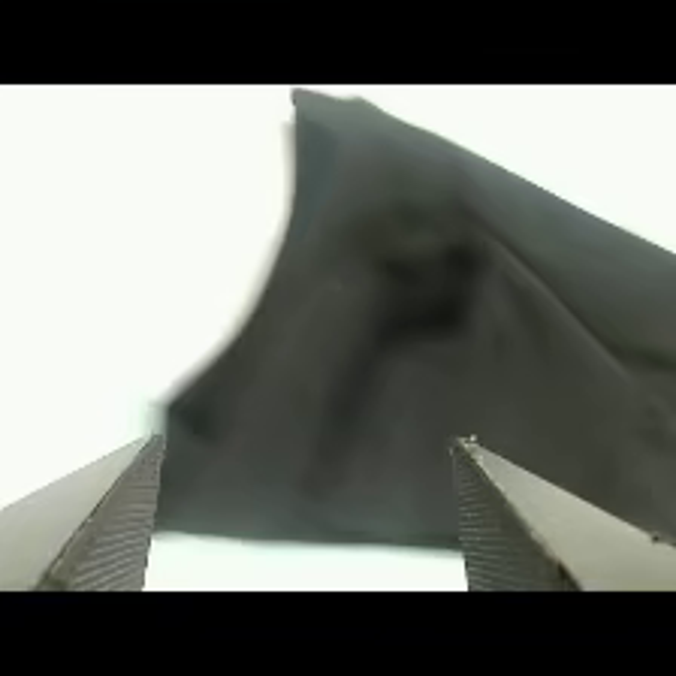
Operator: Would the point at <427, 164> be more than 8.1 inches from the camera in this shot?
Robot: Yep
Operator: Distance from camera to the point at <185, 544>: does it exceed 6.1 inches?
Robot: Yep
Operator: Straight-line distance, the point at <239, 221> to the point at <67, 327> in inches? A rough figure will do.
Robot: 3 inches
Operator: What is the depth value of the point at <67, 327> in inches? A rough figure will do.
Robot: 11 inches
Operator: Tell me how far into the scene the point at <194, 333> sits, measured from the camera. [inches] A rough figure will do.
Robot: 12 inches
